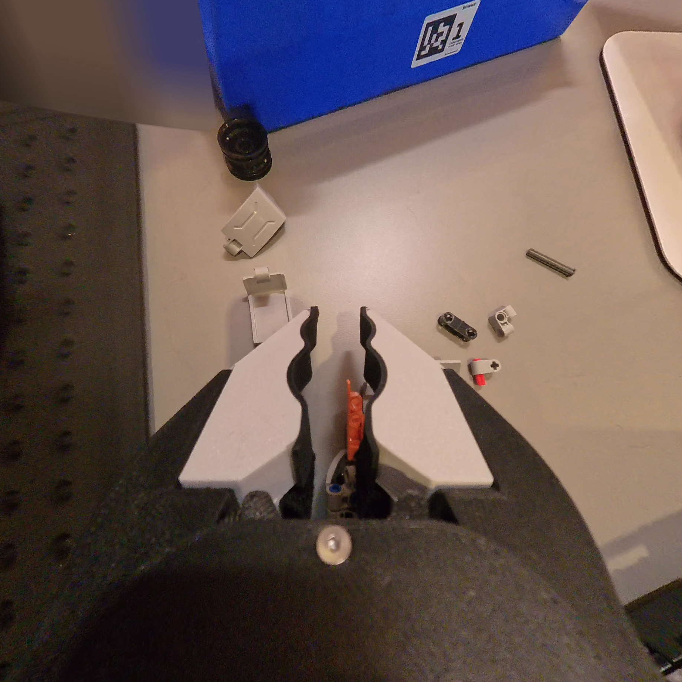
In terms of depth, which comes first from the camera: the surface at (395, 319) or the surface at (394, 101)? The surface at (395, 319).
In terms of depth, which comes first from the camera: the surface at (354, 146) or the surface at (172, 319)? The surface at (172, 319).
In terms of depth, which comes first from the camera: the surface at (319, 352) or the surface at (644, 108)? The surface at (319, 352).
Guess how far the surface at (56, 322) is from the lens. 15.2 centimetres.
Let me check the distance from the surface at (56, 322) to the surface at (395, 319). 18.4 centimetres.
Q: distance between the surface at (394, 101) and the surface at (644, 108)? 19.4 centimetres.
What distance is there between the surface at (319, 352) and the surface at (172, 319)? 9.0 centimetres.
